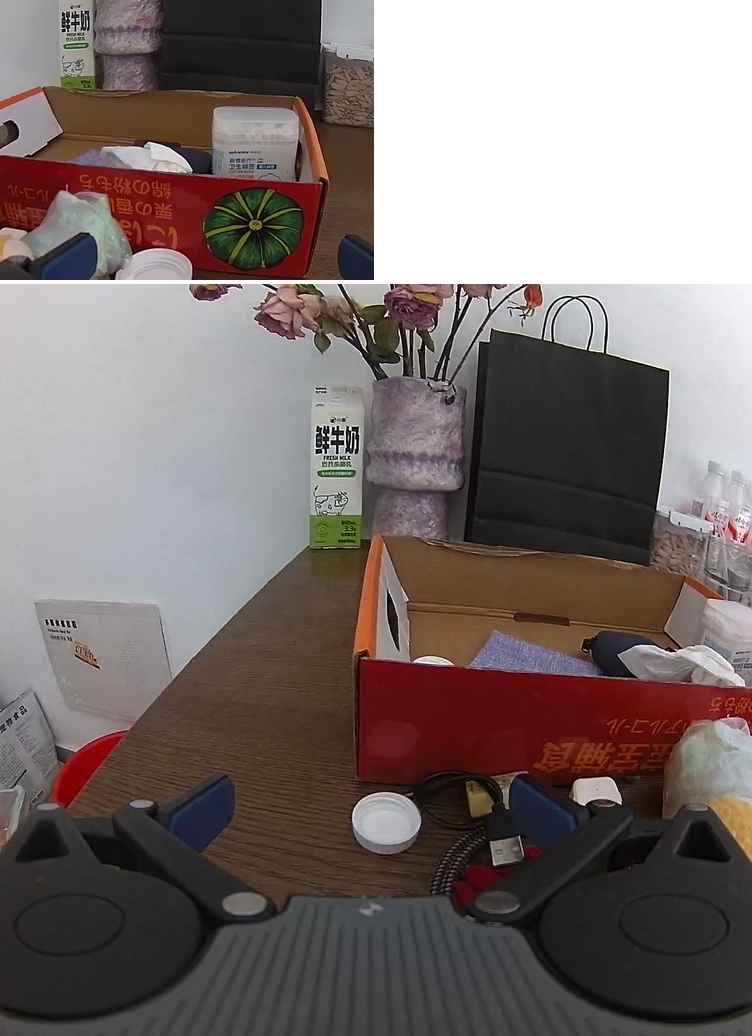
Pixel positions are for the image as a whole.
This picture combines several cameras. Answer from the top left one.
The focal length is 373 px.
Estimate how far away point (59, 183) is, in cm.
22.1
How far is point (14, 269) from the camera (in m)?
0.08
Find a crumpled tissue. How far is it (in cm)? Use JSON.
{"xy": [146, 158], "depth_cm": 24.3}
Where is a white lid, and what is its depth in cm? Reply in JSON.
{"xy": [161, 273], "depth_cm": 20.8}
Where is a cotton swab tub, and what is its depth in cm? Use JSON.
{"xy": [256, 140], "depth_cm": 27.2}
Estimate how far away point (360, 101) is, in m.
0.55
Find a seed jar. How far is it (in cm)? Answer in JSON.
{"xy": [353, 88], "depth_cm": 54.5}
